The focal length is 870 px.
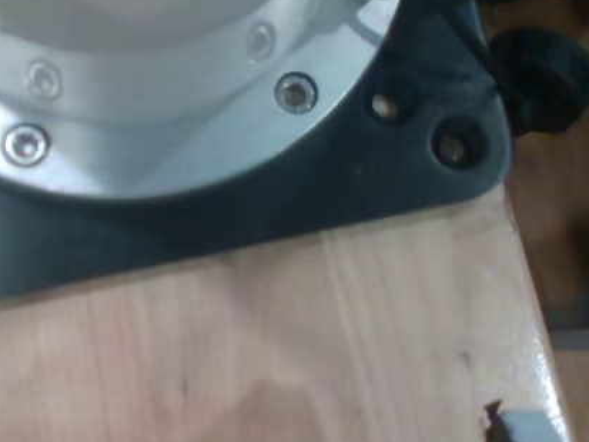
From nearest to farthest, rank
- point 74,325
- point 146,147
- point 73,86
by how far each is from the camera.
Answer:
point 73,86
point 146,147
point 74,325

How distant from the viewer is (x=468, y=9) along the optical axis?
0.193 m

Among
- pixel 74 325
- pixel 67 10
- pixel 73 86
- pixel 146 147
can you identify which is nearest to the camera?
pixel 67 10

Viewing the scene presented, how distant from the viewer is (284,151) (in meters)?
0.169

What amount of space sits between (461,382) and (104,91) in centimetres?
11.0

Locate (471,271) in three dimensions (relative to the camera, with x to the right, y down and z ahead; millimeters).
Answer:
(39, 11, 193)

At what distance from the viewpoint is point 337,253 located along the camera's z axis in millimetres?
189

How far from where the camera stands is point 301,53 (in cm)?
12.2

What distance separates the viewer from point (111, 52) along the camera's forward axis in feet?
0.327

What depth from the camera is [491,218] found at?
195mm

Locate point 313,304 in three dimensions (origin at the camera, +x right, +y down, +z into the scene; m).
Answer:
(0.004, 0.018, 0.187)

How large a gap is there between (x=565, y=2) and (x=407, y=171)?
3.048 ft

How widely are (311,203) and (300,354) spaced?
34mm

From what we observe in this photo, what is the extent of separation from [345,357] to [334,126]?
50 mm

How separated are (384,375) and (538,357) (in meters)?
0.034

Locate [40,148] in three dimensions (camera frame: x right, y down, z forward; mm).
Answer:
(-46, -13, 157)

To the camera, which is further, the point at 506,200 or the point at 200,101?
the point at 506,200

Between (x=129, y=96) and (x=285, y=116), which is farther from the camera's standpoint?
(x=285, y=116)

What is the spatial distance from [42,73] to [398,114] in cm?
9.1

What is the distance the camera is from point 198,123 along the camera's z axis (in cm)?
13.8

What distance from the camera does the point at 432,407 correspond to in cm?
18.8

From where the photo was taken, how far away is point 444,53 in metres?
0.193

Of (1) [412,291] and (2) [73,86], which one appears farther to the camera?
(1) [412,291]
